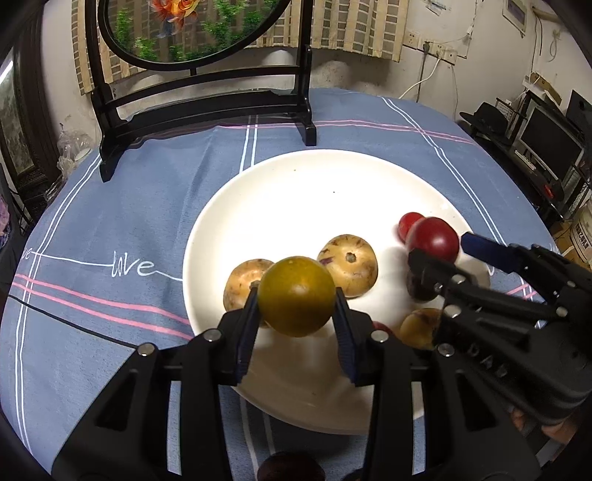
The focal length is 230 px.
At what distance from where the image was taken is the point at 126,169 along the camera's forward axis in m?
0.271

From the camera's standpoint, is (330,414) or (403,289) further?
(403,289)

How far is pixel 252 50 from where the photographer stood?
2.265 feet

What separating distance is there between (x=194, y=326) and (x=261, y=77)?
992mm

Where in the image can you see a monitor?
[548, 140]

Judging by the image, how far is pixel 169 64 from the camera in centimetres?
22.9

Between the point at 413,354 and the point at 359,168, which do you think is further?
the point at 359,168

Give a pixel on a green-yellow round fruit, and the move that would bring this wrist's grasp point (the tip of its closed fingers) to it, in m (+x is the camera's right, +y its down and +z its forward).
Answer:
[296,296], offset (0.000, -0.009, -0.036)

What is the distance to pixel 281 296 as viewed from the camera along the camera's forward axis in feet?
0.312

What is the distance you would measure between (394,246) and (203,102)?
1.126ft

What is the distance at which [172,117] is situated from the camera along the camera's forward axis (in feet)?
0.979

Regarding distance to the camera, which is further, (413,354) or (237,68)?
(237,68)

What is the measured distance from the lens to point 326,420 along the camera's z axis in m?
0.093

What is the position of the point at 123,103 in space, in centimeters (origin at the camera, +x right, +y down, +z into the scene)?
(-28.3, -21.6, 24.4)

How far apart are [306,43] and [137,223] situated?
1.097 feet

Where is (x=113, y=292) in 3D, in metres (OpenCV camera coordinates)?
(-0.167, 0.053, 0.154)

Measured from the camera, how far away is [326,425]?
3.48 inches

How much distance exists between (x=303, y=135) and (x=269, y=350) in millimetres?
293

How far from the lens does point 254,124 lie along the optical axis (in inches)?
14.00

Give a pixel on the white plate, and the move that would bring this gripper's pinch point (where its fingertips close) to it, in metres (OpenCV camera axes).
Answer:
[296,192], offset (0.001, -0.077, 0.098)

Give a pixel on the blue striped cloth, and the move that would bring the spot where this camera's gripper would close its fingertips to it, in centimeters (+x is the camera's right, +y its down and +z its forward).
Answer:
[110,207], offset (-23.8, -6.9, 8.9)

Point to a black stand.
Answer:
(207,111)
